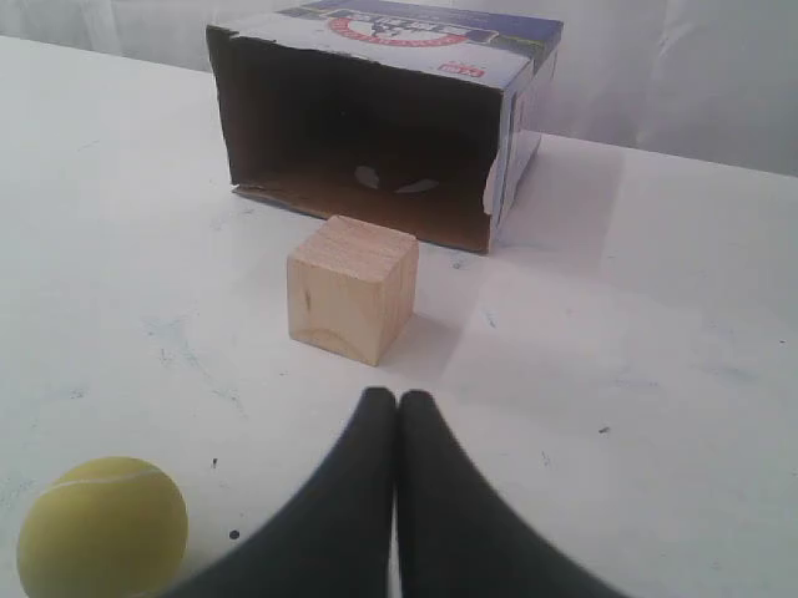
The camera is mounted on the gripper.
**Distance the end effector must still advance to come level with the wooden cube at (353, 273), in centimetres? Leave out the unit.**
21.5

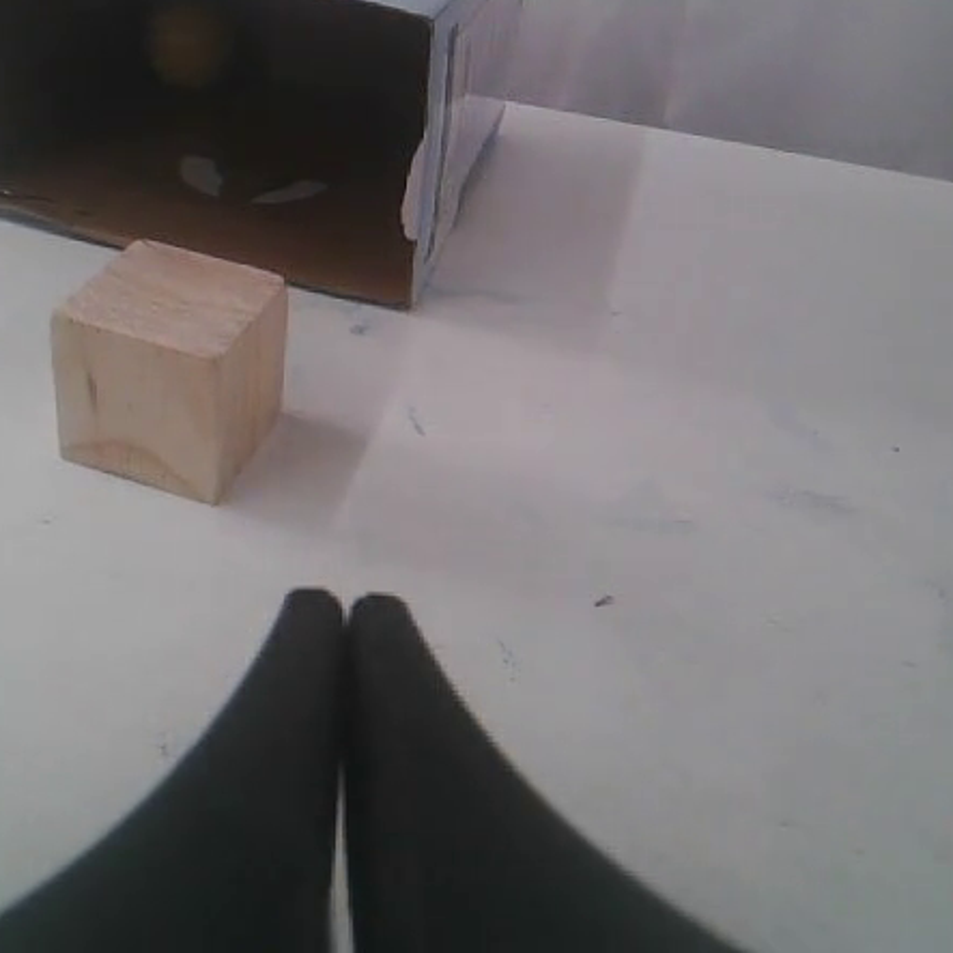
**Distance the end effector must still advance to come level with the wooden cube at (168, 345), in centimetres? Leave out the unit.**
21.3

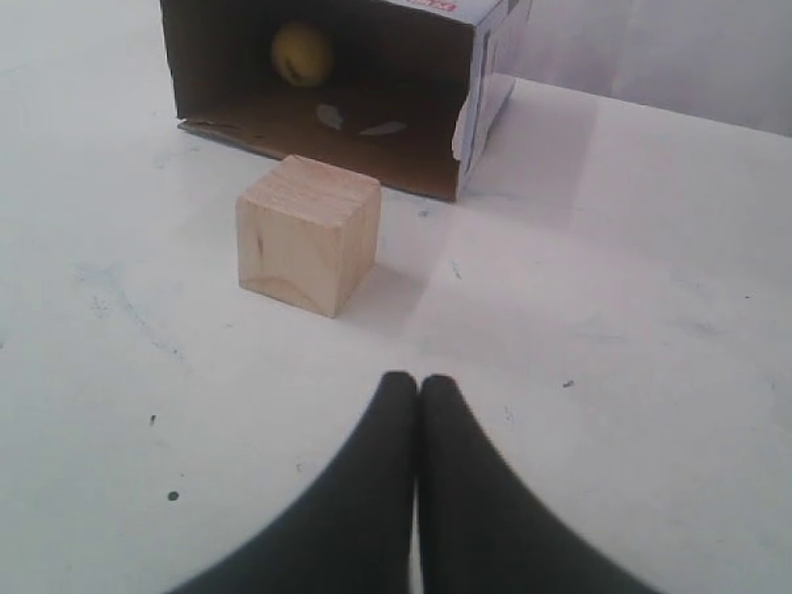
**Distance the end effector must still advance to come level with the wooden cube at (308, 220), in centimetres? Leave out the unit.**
21.3

